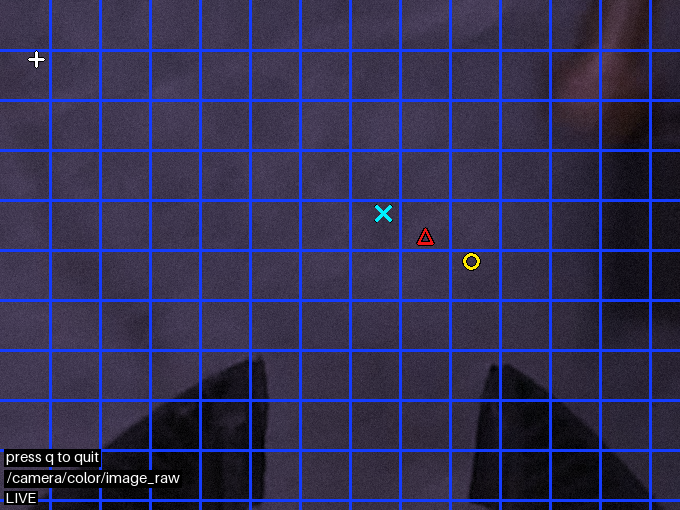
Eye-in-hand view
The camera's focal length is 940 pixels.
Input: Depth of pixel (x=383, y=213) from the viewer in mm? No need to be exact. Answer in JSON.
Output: {"answer_mm": 165}
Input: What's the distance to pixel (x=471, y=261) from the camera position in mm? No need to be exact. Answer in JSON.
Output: {"answer_mm": 170}
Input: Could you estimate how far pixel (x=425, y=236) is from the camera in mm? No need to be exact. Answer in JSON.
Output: {"answer_mm": 167}
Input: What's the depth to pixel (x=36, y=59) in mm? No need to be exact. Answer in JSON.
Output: {"answer_mm": 150}
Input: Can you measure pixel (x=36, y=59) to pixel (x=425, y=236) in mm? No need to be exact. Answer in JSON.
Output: {"answer_mm": 71}
